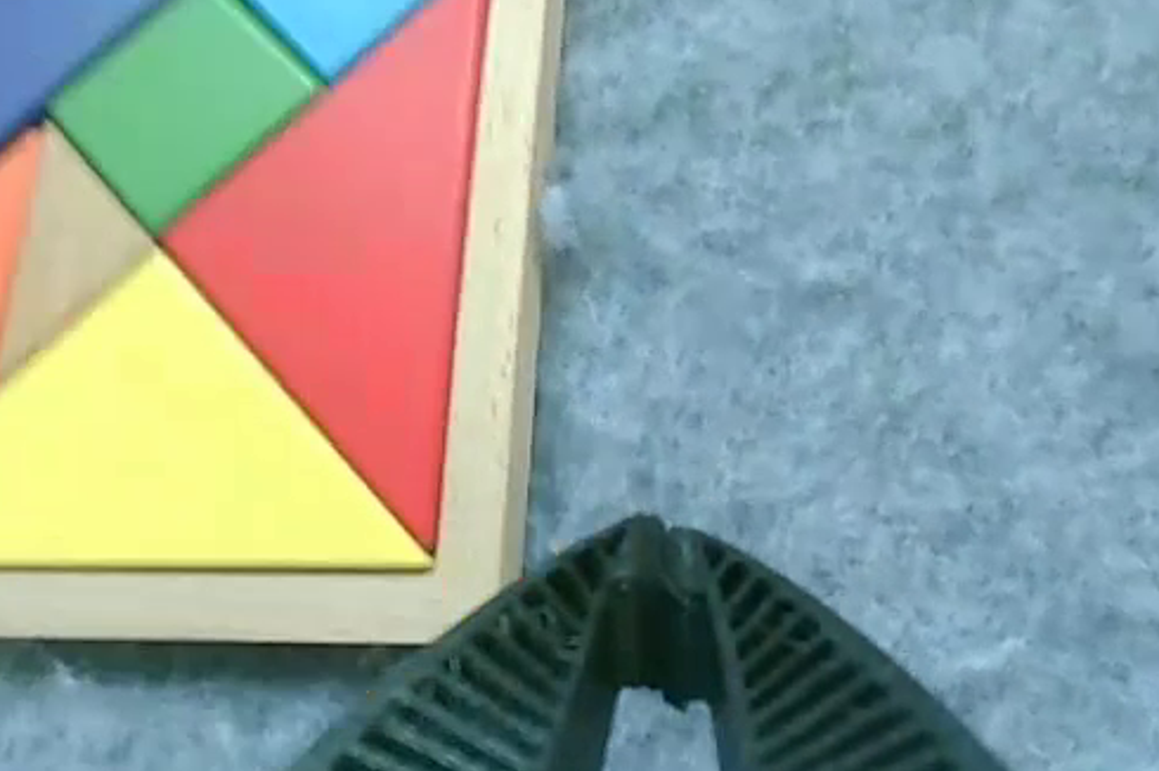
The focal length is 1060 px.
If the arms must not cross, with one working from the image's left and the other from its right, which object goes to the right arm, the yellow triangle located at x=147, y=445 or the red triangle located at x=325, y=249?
the red triangle

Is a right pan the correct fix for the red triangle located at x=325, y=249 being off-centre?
no

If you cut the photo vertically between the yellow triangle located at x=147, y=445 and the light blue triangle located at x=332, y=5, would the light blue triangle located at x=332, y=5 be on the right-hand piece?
yes

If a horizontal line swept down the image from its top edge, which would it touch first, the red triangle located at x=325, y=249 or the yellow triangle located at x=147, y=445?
the red triangle

